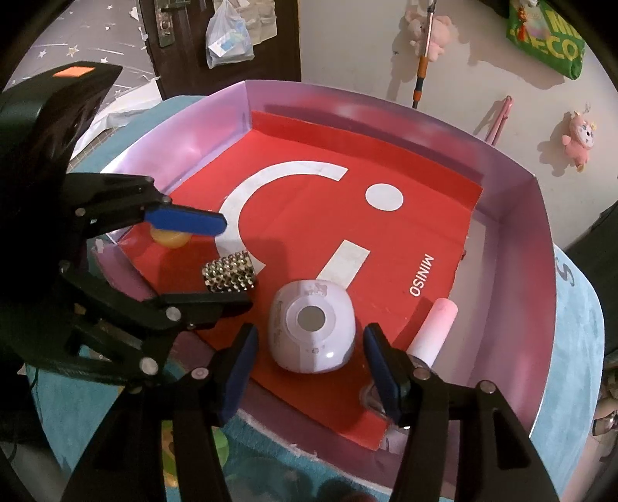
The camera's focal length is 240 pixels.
Distance of pixel [459, 192] from the lens (mm)? Answer: 166 mm.
Find the distance between pixel [358, 123] and the camera. (Unit: mm) Answer: 184 mm.
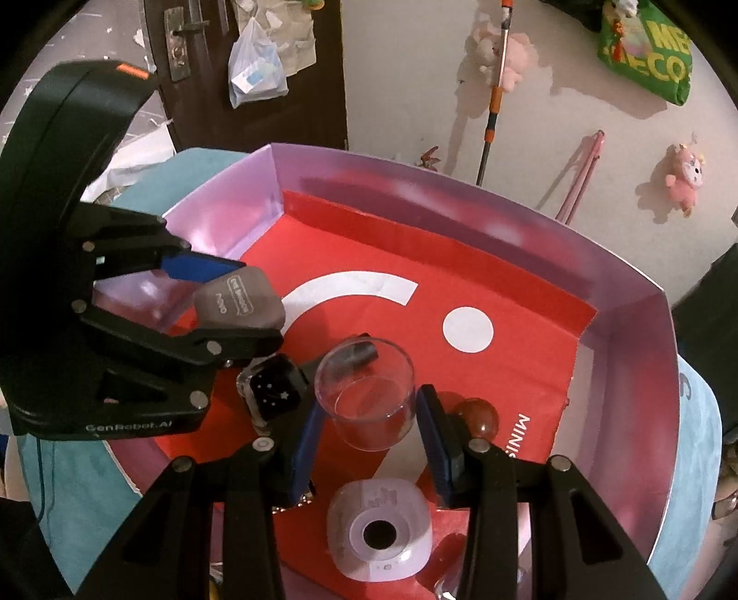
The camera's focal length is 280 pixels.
Distance of the lilac square container located at [378, 535] from the lens (mm)? Answer: 90 mm.
Find the distance between the case located at [240, 300] and the camera. (Unit: mm) Answer: 143 mm.
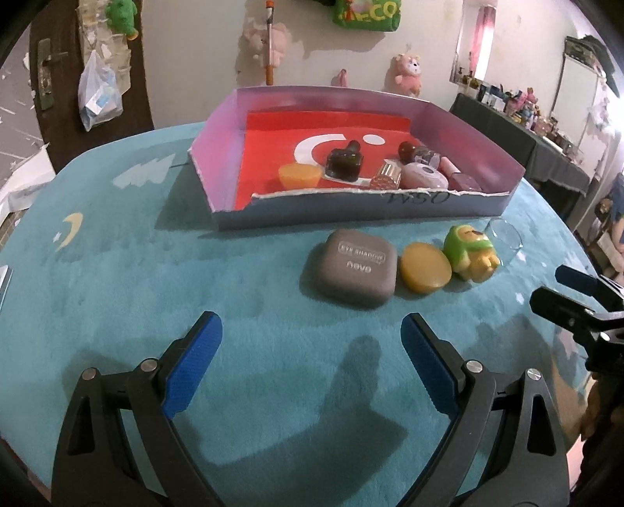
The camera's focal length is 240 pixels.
Distance of pixel [162, 167] from the lens (mm)? Answer: 243 mm.
Find the distance between pixel [385, 80] and the camera. (Unit: mm) Answer: 1038 mm.
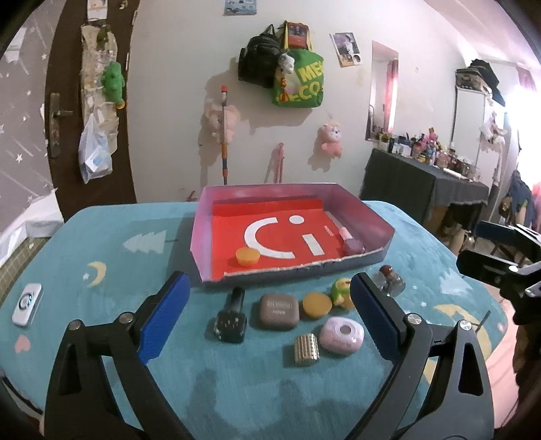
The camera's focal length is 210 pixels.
Distance of the brown case located at [279, 310] from the lens (mm)? Answer: 225 mm.
Find the distance between the pink rounded case located at [342, 335] and the camera. (Unit: mm) Answer: 186 mm.
